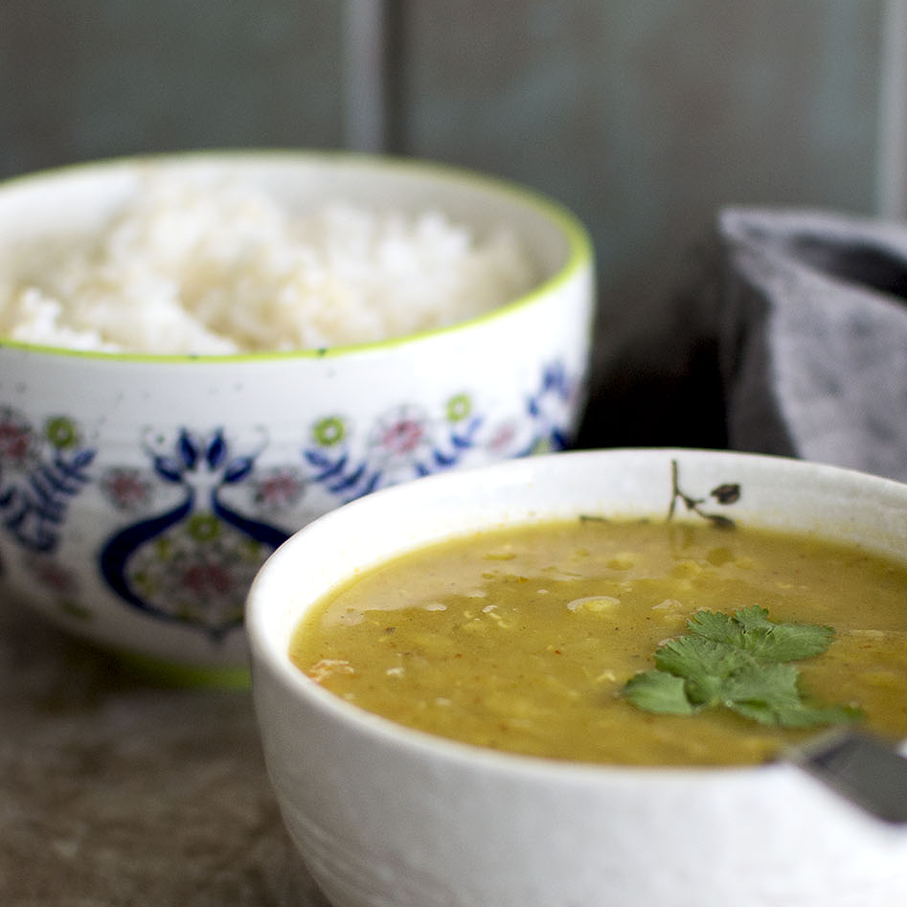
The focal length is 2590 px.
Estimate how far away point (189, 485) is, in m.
0.52
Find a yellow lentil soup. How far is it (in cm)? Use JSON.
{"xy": [607, 625], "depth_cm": 45.3}
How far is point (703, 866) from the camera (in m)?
0.38
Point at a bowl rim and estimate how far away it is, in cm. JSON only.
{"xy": [638, 772], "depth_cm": 38.3}
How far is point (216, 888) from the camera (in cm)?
50.7
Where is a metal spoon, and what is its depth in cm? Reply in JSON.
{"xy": [877, 776], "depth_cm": 38.1}
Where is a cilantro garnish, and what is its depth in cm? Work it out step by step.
Location: (737, 670)
Edge pixels: (624, 683), (855, 710)
Size in pixels = √((855 − 624)² + (710 − 683)²) = 233 px
True size ≈ 3.9 cm
Depth = focal length × true size / size in pixels = 2590 × 3.9 / 233 = 43.4 cm
